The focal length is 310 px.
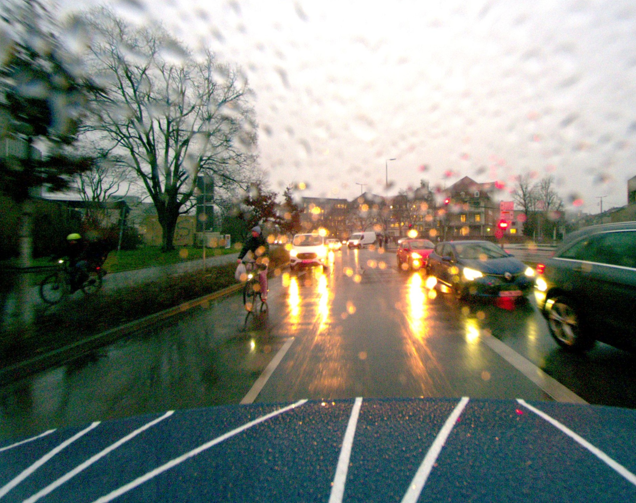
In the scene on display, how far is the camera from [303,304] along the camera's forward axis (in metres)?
8.55

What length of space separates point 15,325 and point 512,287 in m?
9.23

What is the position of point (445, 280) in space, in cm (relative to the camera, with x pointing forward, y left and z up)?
(824, -354, -78)

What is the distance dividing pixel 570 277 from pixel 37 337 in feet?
24.2

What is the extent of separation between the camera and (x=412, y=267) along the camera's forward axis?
14.4 metres

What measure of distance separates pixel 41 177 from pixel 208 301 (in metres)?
4.83

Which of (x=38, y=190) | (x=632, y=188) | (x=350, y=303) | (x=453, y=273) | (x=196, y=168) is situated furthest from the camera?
(x=632, y=188)

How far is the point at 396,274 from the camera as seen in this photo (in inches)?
566

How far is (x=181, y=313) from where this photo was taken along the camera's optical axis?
789cm

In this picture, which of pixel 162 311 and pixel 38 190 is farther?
pixel 162 311

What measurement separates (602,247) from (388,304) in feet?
16.7

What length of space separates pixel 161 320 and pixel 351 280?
7461 mm

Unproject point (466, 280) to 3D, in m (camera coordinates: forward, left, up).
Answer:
(6.82, -3.44, -0.67)

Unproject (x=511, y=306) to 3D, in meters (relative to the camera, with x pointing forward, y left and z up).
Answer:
(6.30, -4.18, -1.18)

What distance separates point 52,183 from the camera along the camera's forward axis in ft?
17.5

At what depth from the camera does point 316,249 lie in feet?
55.3

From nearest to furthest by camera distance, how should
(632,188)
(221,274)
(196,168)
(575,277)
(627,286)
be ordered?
(627,286), (575,277), (221,274), (196,168), (632,188)

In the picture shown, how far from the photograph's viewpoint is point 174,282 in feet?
32.3

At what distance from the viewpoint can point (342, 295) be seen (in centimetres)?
959

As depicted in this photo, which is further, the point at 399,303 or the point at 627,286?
the point at 399,303

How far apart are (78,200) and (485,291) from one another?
305 inches

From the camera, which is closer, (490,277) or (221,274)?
(490,277)

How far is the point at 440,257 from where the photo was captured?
9.04 meters
